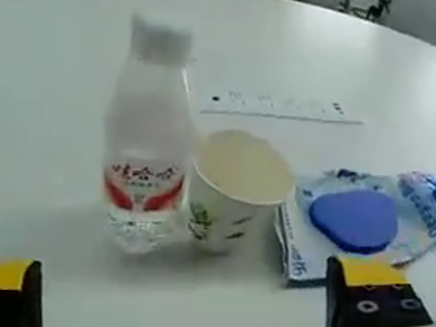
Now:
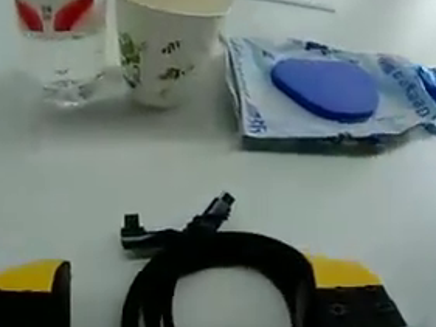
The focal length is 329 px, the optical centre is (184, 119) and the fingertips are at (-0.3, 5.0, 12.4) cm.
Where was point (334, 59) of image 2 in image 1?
[362, 187]
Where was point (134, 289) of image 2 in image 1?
out of view
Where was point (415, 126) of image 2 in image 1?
[426, 248]
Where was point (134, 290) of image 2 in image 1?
out of view
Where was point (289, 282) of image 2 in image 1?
out of view
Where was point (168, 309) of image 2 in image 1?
out of view
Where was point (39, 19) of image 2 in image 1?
[130, 201]
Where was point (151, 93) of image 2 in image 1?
[214, 244]
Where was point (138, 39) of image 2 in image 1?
[213, 212]
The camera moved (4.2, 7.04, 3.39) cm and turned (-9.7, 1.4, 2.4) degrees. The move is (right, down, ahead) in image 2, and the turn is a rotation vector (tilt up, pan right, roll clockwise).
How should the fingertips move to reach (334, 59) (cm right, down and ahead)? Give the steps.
Match in image 1: (362, 187)
Lens distortion: too large to triangulate
Depth ≈ 29.6 cm
Right of the camera ≈ 14.7 cm
Down from the camera ≈ -5.9 cm
From the fingertips = (right, down, depth) - fingertips = (14.7, -5.9, 29.6) - (-0.3, 5.0, 12.4) = (15.0, -10.9, 17.2) cm
If I closed now, would that point be between the fingertips? no
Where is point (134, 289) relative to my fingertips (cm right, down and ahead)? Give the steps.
Match in image 1: out of view, so can't triangulate
Depth ≈ 13.3 cm
Right of the camera ≈ -2.3 cm
Down from the camera ≈ 7.7 cm
From the fingertips = (right, down, depth) - fingertips = (-2.3, 7.7, 13.3) - (-0.3, 5.0, 12.4) = (-2.0, 2.7, 0.9) cm
If I closed now, would that point be between the fingertips? no
